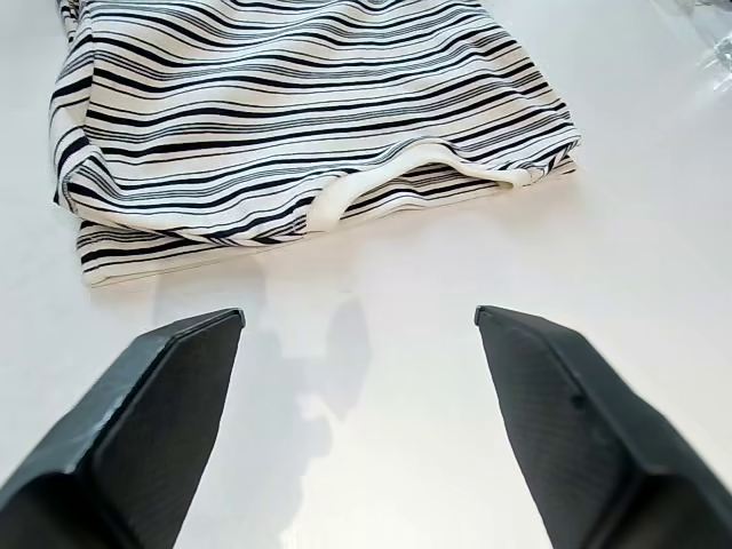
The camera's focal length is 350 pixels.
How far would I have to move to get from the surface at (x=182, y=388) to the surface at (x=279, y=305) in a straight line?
11.0 cm
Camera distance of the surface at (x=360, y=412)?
16.8 cm
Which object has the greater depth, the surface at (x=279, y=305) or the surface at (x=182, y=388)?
the surface at (x=279, y=305)
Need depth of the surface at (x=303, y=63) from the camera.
23.1 cm
